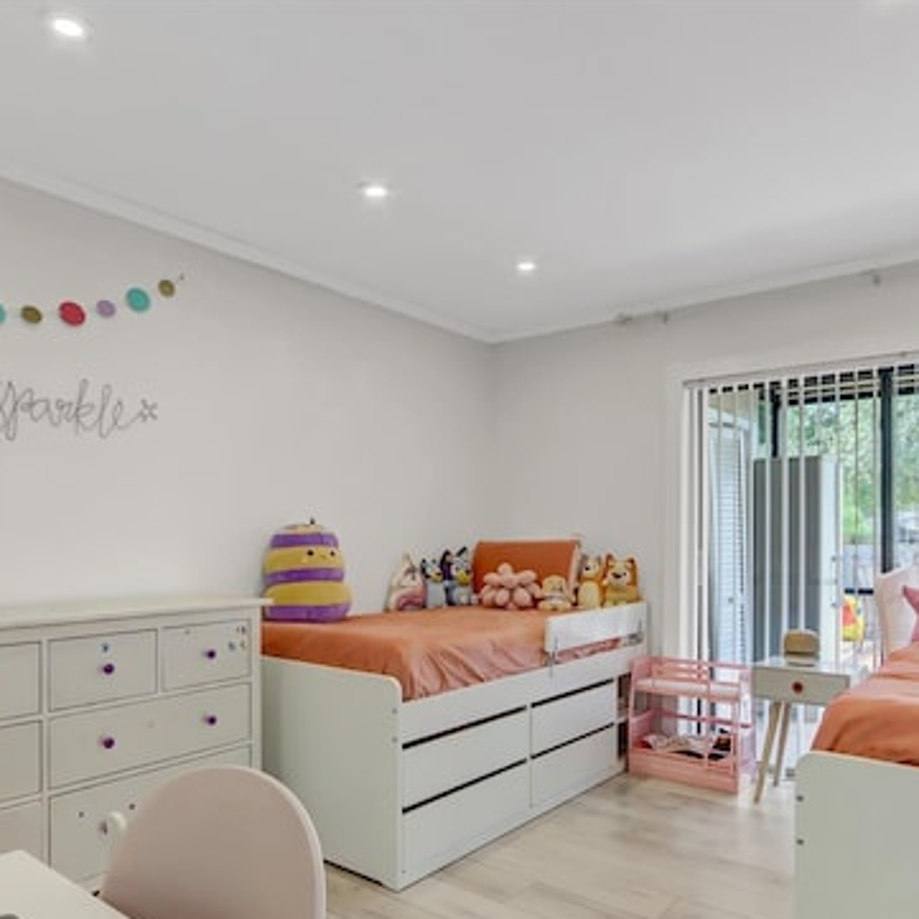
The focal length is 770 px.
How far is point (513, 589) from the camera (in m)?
3.893
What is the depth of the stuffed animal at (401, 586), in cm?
387.5
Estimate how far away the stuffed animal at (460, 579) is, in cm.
416.8
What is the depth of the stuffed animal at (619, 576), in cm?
394.5
